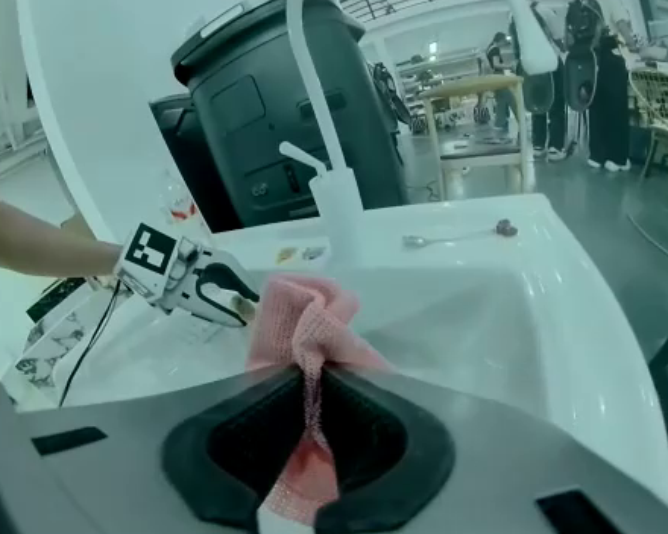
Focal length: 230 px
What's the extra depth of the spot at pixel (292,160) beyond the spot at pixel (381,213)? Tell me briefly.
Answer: Roughly 253 millimetres farther from the camera.
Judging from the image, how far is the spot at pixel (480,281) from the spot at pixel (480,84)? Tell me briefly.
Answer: Best guess: 799 millimetres.
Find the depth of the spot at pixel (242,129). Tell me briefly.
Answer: Close to 566 millimetres.
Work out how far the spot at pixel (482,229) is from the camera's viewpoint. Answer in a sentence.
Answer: I'd say 262 millimetres.
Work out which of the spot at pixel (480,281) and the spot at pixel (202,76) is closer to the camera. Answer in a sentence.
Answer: The spot at pixel (480,281) sits closer.
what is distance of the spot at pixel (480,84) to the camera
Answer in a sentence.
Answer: It's about 577 millimetres away.
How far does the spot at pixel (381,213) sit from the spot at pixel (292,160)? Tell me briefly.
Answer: Looks like 384 millimetres.
